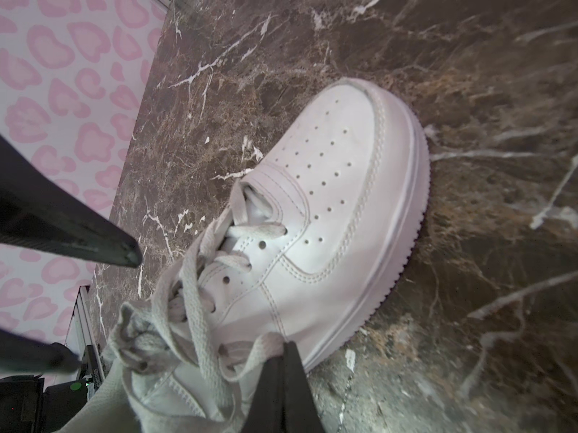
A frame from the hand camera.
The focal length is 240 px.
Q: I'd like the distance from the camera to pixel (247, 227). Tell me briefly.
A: The distance between the lens and pixel (247, 227) is 12.2 centimeters.
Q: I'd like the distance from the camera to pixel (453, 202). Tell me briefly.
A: The distance between the lens and pixel (453, 202) is 13.3 centimeters.
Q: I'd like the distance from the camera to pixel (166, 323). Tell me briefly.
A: The distance between the lens and pixel (166, 323) is 11.1 centimeters.
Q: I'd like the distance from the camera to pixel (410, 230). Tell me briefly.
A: The distance between the lens and pixel (410, 230) is 13.2 centimeters.
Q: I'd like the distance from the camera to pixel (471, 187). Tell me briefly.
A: The distance between the lens and pixel (471, 187) is 12.9 centimeters.
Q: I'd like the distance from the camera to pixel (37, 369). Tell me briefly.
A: The distance between the lens and pixel (37, 369) is 5.9 centimeters.
